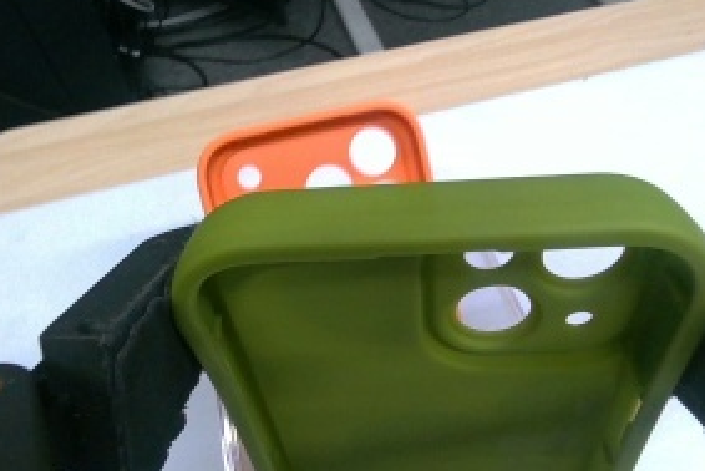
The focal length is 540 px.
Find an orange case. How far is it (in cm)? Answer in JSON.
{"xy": [347, 145], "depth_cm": 18.3}
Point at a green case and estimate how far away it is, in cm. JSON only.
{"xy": [412, 414], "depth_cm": 9.6}
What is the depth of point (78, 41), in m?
1.11
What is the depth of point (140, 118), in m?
0.37
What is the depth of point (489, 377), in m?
0.09
